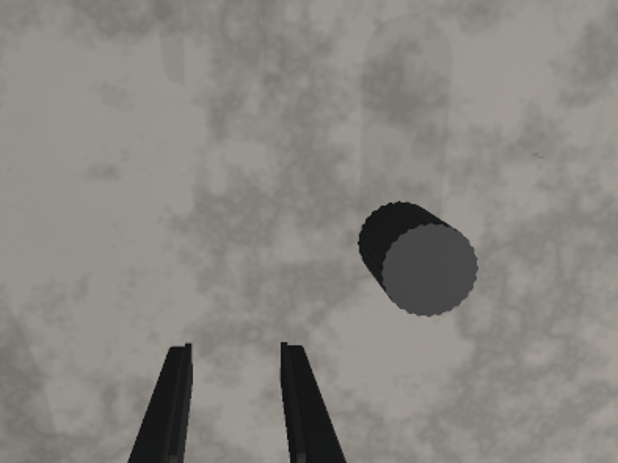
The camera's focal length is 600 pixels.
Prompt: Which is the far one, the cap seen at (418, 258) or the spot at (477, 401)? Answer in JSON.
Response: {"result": "spot at (477, 401)"}

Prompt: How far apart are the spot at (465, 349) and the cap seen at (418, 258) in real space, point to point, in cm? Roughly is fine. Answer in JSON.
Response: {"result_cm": 5}

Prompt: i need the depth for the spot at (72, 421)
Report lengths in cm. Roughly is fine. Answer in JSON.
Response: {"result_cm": 17}

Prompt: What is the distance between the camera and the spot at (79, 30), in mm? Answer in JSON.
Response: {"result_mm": 144}

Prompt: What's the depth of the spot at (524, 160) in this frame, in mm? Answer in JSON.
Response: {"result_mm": 167}

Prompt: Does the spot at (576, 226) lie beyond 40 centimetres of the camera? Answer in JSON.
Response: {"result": false}

